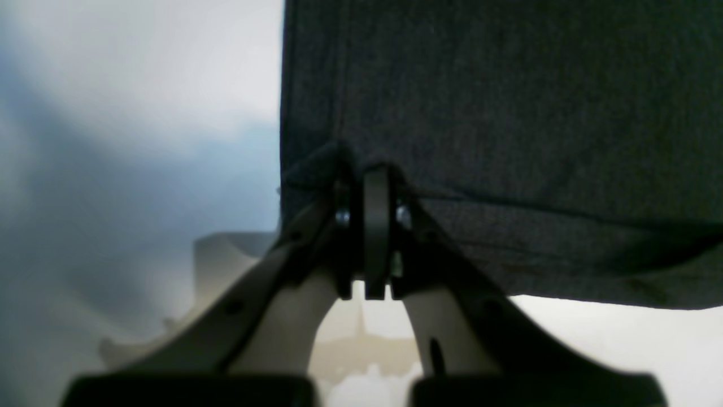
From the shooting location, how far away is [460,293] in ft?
0.216

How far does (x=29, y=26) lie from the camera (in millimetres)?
139

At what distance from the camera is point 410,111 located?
130 mm

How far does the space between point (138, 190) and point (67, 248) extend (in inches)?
1.89

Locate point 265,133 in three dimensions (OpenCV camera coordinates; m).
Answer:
(-0.046, -0.033, 0.137)

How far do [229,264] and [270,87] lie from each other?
83mm

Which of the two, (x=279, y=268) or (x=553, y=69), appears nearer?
(x=279, y=268)

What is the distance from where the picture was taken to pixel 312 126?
0.131m

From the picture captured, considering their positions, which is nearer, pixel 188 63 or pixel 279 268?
pixel 279 268

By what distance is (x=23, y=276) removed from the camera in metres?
0.150

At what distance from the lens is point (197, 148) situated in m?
0.141

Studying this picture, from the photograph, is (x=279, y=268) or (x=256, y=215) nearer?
(x=279, y=268)

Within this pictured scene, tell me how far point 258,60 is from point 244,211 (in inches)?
2.65

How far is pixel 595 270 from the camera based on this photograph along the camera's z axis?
141mm

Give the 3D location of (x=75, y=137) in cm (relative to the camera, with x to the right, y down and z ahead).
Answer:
(-13.9, -3.3, 14.3)

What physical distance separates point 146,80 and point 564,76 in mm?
186

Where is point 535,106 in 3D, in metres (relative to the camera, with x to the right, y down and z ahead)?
(0.072, -0.043, 0.131)

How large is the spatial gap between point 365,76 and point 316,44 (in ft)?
0.079

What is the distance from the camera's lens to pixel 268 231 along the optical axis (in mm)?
143

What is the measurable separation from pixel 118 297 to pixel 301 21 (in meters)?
0.157

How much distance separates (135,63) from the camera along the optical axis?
13.9 cm
